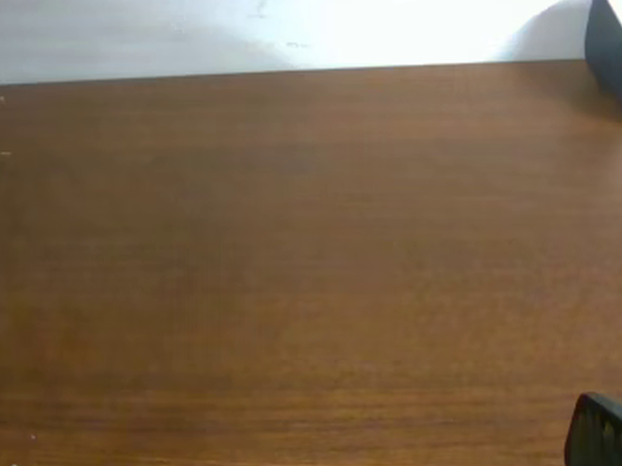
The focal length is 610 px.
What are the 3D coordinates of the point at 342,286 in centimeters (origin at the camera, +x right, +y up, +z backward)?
(1.7, -3.0, -34.3)

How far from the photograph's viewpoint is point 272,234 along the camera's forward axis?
0.385m

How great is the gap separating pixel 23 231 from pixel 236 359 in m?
0.196

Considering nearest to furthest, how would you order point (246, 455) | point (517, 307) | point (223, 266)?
1. point (246, 455)
2. point (517, 307)
3. point (223, 266)

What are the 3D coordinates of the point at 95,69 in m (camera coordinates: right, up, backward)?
(-0.225, 0.171, -0.614)

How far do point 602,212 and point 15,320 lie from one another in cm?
36.0

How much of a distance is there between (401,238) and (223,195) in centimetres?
13.1

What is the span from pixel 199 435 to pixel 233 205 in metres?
0.184

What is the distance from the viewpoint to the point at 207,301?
0.338m

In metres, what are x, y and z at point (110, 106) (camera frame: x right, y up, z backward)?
(-0.189, 0.119, -0.556)

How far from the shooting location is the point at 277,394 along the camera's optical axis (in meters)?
0.285

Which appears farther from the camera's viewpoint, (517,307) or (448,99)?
(448,99)

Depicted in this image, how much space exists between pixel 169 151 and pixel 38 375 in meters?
0.232

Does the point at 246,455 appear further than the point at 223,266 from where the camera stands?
No

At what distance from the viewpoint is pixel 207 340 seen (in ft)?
1.030

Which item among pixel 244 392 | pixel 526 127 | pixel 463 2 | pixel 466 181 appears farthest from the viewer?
pixel 463 2

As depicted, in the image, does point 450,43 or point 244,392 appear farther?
point 450,43

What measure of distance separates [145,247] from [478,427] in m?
0.224

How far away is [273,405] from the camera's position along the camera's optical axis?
0.915 feet

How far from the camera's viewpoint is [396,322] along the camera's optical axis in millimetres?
319

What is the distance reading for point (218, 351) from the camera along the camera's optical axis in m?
0.306

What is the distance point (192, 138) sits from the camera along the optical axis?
1.637 feet

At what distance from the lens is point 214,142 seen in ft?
1.611
